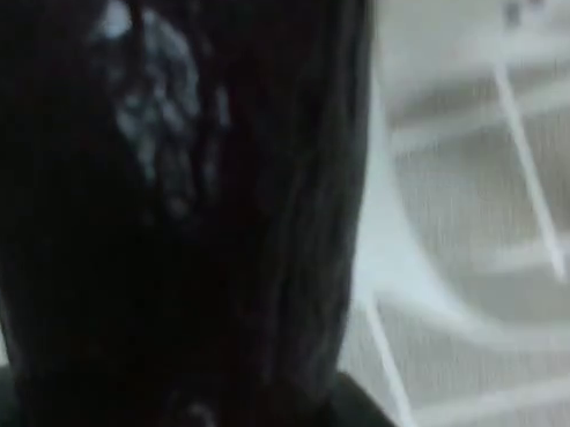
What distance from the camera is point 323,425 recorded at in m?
0.099

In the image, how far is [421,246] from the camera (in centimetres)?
27.8

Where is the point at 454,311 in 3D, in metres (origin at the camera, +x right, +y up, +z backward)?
(0.044, -0.026, -0.282)

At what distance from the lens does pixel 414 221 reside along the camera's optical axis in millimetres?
276

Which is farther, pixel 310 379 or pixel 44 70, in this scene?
pixel 310 379

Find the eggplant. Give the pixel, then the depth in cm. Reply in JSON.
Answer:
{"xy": [146, 111], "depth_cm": 7.2}

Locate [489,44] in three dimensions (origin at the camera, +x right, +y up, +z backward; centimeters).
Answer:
(4.6, 3.8, -24.4)

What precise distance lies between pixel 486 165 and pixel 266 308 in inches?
7.68

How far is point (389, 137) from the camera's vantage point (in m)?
0.267

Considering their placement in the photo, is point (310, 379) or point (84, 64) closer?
point (84, 64)

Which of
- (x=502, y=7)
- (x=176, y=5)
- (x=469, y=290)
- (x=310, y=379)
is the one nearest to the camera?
(x=176, y=5)

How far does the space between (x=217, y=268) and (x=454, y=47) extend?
172 millimetres

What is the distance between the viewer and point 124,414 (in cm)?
8.4

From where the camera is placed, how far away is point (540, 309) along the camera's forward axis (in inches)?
11.06

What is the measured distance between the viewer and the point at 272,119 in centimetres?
7.6

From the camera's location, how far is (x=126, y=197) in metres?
0.075

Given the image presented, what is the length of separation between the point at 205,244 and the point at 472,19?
6.65 inches
